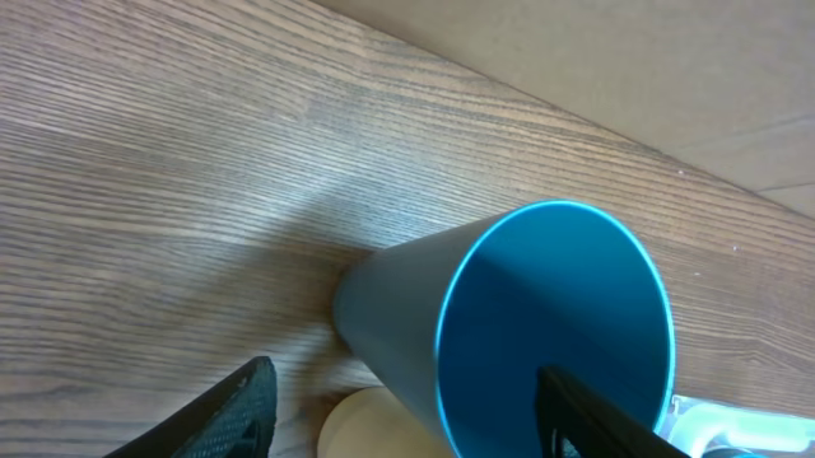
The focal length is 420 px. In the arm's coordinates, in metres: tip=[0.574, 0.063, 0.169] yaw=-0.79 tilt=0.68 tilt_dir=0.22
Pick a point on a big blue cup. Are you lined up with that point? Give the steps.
Big blue cup: at (525, 291)
Where the gripper would land if lowered vertically: (296, 310)
Gap right in the picture ≈ 0.089 m
Gap up in the picture ≈ 0.016 m
Picture right, in the arm's axes = (cos(yaw), sin(yaw)) = (cos(-0.79), sin(-0.79)) = (0.704, -0.710)
Picture up, in the arm's axes = (-sin(yaw), cos(yaw)) = (0.710, 0.704)
Move = gap right × picture right + gap up × picture up = 0.089 × (0.704, -0.710) + 0.016 × (0.710, 0.704) = (0.074, -0.052) m
Target = tip + move = (0.574, 0.063) + (0.074, -0.052) = (0.648, 0.011) m
Distance to move = √(0.074² + (-0.052)²) = 0.090 m
Lined up (within 0.02 m)? 0.090 ≥ 0.02, so no
